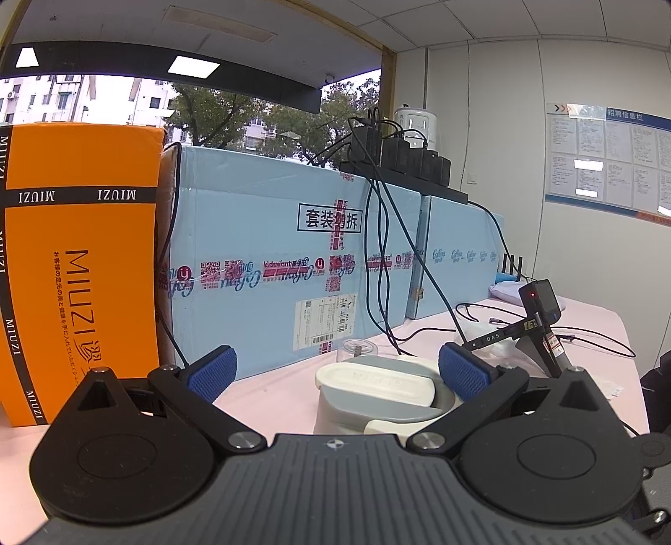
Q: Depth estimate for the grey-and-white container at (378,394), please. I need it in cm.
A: 12.5 cm.
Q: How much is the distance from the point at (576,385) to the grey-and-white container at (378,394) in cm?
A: 8.0 cm.
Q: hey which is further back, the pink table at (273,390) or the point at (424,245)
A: The point at (424,245).
